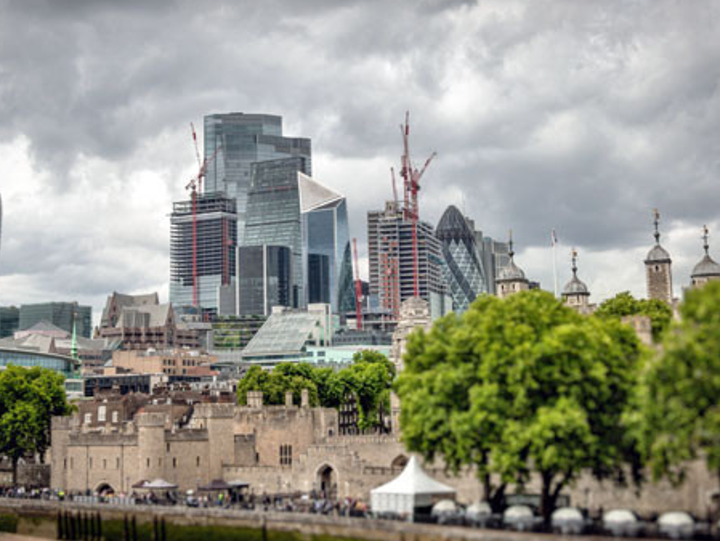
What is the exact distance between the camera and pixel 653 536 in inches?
1919

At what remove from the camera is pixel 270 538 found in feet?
207

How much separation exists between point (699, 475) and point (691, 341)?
1321 centimetres

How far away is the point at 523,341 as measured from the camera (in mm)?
56374

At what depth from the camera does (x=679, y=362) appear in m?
46.1

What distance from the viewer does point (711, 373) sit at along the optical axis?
45199 millimetres

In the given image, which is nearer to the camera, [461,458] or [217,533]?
[461,458]

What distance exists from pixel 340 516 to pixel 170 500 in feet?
68.9

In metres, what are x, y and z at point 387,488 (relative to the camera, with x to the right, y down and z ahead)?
(1.72, 13.80, 63.04)

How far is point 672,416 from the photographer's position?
150ft

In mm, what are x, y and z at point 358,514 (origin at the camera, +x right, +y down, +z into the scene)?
(-105, 15648, 63895)

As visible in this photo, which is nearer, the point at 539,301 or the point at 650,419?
the point at 650,419

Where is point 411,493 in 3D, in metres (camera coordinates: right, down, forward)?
(3.17, 13.79, 61.68)

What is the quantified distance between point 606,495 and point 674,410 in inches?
615

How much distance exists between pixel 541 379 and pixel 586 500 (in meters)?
10.8

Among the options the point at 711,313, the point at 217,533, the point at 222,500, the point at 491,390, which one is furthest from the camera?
the point at 222,500

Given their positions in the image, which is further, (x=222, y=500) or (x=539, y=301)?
(x=222, y=500)

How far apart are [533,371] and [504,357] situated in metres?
2.13

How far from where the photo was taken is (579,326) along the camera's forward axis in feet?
184

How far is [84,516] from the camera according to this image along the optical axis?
7576cm

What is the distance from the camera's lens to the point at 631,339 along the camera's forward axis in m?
59.8

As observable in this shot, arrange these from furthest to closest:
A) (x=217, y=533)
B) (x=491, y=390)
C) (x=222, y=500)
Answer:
(x=222, y=500)
(x=217, y=533)
(x=491, y=390)

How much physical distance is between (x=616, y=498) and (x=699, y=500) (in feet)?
16.8
